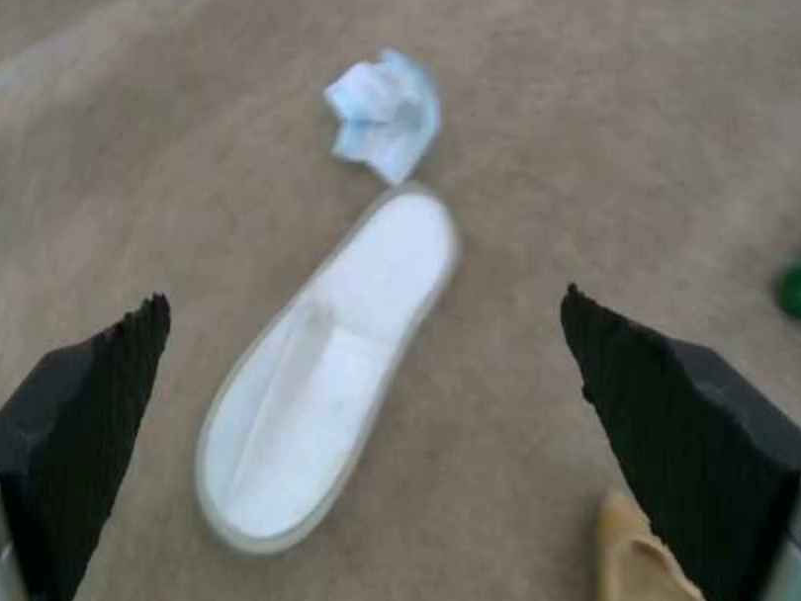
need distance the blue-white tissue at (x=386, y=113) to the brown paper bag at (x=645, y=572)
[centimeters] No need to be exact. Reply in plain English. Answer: Measured point to point, the blue-white tissue at (x=386, y=113) and the brown paper bag at (x=645, y=572) are 37 centimeters apart.
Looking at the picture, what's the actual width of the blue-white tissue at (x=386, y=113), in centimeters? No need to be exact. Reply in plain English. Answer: The estimated width of the blue-white tissue at (x=386, y=113) is 11 centimeters.
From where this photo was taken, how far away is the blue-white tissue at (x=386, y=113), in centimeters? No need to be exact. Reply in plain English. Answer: The distance between the lens and the blue-white tissue at (x=386, y=113) is 50 centimeters.
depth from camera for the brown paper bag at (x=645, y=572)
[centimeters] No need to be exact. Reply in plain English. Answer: The range from the camera to the brown paper bag at (x=645, y=572) is 31 centimeters.
